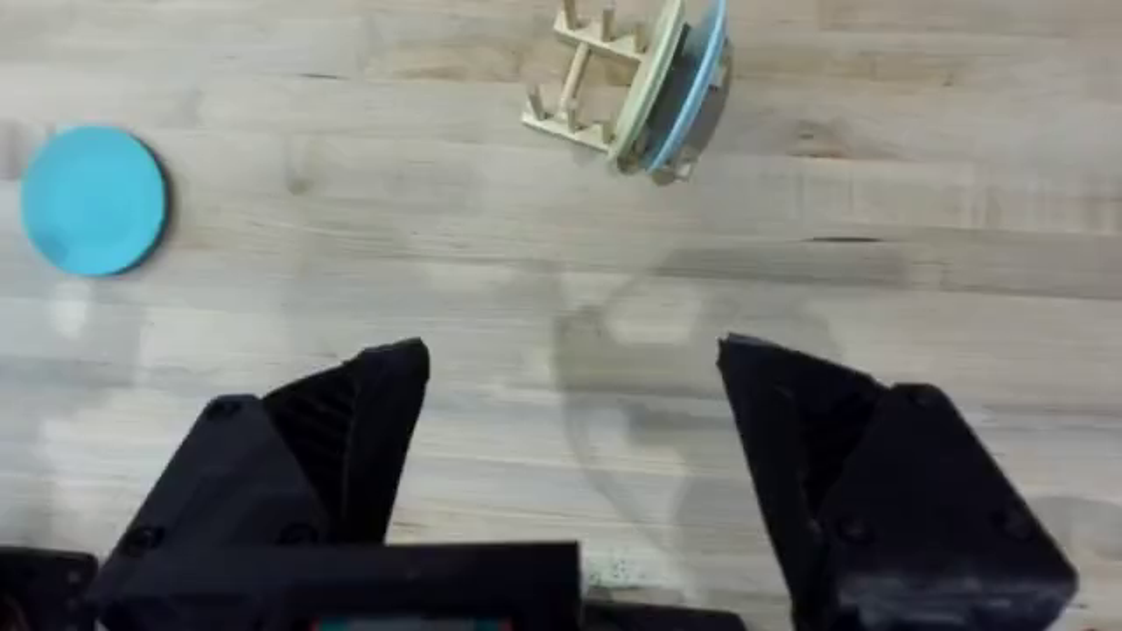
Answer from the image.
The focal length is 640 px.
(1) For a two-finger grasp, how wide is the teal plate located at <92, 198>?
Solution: About 0.119 meters across.
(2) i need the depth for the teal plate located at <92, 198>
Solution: I'd say 0.492 meters.
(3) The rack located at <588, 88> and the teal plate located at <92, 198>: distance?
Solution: Approximately 0.389 meters.
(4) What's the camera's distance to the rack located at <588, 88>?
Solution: I'd say 0.469 meters.
